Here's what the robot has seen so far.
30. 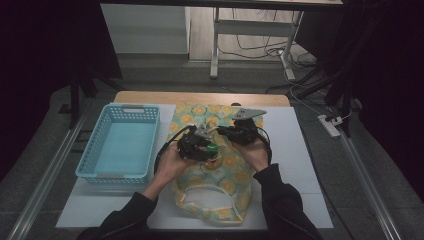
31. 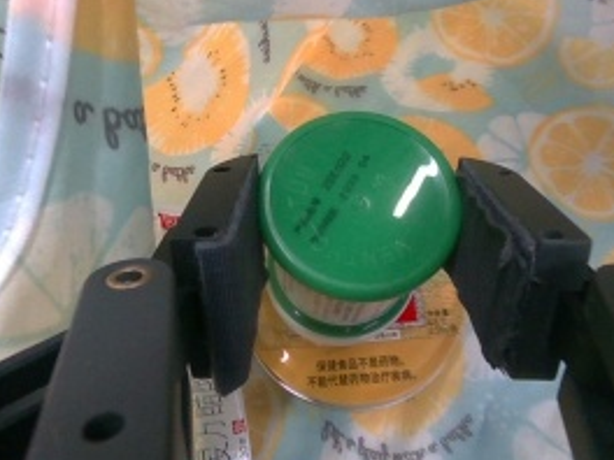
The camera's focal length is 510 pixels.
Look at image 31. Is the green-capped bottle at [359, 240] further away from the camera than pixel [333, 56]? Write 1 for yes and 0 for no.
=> 0
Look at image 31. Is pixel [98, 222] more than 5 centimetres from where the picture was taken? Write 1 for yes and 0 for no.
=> 1
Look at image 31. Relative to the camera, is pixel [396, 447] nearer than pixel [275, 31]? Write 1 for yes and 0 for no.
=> 1
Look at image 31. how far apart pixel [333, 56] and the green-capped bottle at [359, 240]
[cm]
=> They're about 15.2 centimetres apart.
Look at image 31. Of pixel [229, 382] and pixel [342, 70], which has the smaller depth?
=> That would be pixel [229, 382].
